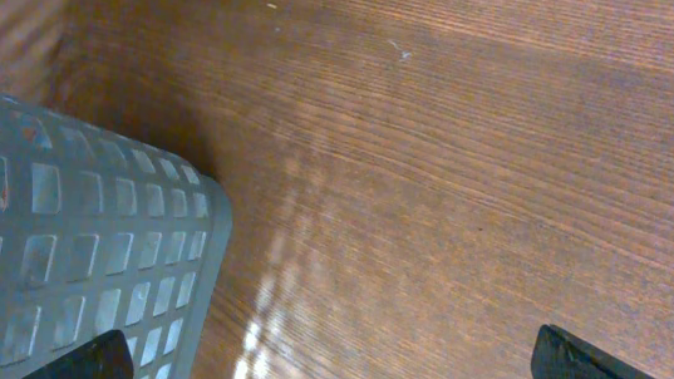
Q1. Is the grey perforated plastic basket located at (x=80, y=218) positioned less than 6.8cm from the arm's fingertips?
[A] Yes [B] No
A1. [B]

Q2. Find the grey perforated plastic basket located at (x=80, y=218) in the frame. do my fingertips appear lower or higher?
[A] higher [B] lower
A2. [B]

